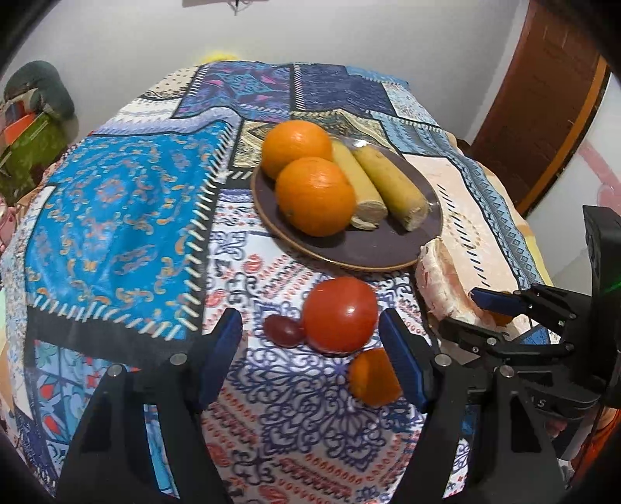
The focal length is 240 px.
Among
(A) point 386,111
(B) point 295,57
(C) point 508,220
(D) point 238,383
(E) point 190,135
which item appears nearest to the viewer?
(D) point 238,383

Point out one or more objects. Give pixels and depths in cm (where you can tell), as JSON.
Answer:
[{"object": "small orange", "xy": [373, 375], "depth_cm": 11.6}, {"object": "patchwork cloth", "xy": [115, 218], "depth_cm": 16.0}, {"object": "red tomato", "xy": [339, 314], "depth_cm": 12.8}, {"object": "wooden door", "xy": [543, 97]}, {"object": "dark grape", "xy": [283, 330], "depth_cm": 14.1}, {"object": "plate", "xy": [349, 252], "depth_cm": 19.0}]

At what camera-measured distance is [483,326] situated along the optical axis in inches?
5.91

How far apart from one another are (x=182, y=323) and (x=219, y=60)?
4.159ft

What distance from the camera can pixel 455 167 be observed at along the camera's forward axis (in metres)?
0.318

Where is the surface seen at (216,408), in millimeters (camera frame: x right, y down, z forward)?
(-57, 96, 112)

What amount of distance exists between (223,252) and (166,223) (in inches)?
2.74

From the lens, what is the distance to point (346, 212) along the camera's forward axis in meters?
0.167

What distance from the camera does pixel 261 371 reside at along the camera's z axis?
134mm

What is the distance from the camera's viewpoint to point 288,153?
184 millimetres

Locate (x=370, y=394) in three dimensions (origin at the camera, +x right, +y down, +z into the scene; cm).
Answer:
(3.3, 8.1, 11.4)

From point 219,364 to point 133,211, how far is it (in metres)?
0.172

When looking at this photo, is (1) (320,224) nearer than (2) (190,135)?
Yes

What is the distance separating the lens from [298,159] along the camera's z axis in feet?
0.607

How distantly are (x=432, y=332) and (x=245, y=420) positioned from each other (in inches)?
5.82

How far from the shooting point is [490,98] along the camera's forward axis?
1.305m

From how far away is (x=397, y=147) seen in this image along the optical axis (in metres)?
0.338

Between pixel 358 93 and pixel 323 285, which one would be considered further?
pixel 358 93
